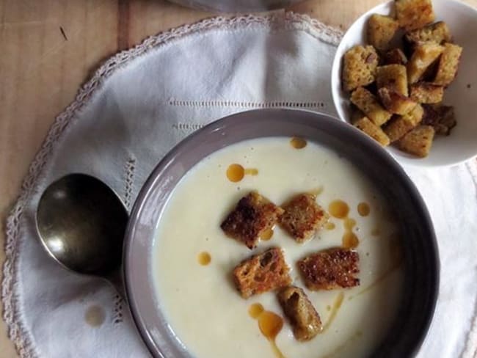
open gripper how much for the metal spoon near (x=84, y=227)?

4 centimetres

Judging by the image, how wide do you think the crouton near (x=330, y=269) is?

2 centimetres

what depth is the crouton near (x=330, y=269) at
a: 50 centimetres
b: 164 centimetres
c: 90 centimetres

a

